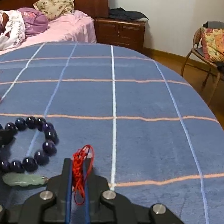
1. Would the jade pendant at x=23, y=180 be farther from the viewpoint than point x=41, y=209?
yes
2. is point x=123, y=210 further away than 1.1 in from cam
yes
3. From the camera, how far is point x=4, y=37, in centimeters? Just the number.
81.1
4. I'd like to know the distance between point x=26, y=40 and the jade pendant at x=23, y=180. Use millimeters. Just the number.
1126
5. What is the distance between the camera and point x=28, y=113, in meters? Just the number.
0.202
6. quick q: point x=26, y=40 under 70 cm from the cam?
no
